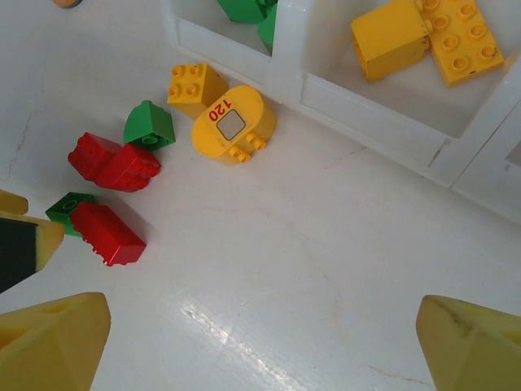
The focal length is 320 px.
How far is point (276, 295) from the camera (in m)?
0.238
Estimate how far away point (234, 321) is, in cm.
24.7
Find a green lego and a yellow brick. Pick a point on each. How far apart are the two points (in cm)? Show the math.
Green lego: pixel (149, 128), depth ≈ 26.2 cm
Yellow brick: pixel (196, 85), depth ≈ 24.2 cm
Difference across the image ≈ 5.1 cm
Depth difference = 26.2 − 24.2 = 2.0 cm
Straight-line distance = √(difference across the image² + depth difference²) = √(5.1² + 2.0²) = 5.5 cm
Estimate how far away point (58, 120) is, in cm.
35.1
